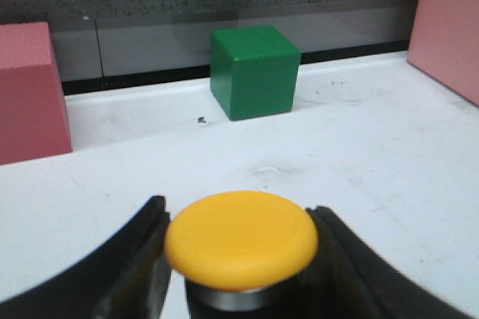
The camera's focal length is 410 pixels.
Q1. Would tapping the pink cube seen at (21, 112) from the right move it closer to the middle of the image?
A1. no

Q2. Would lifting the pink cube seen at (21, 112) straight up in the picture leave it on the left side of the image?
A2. yes

